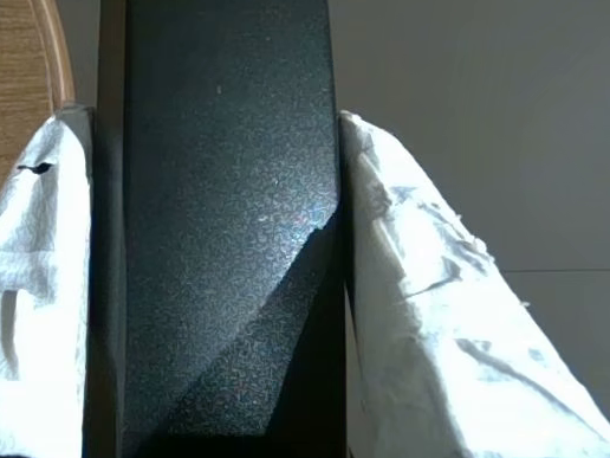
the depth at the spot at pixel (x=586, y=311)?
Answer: About 31.7 in
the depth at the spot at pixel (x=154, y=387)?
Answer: About 3.5 in
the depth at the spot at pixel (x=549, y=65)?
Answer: About 31.0 in
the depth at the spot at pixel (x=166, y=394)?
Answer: About 3.5 in
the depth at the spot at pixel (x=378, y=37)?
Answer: About 34.1 in
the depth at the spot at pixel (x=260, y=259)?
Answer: About 3.8 in
